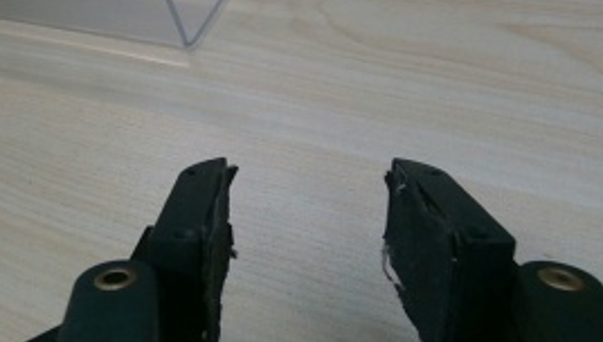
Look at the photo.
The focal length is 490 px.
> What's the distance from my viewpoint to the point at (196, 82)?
18.7 centimetres
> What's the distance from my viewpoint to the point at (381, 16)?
19.5 centimetres
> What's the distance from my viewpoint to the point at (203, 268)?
7.3 centimetres
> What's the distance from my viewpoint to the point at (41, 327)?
14.0 centimetres
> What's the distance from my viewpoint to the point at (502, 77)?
17.2 centimetres
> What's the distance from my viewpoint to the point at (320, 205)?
15.3 centimetres
